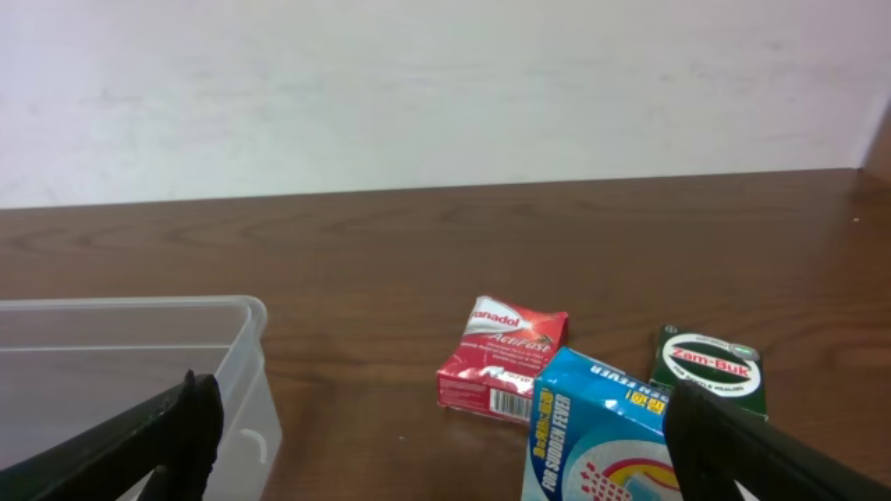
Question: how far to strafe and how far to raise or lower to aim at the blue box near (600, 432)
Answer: 0.062 m to the right, 0.068 m down.

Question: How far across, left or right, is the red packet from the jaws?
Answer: 0.038 m to the right.

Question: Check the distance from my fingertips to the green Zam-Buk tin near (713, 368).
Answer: Around 0.257 m.

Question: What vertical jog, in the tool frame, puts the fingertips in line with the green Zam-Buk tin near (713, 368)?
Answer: 0.114 m down.

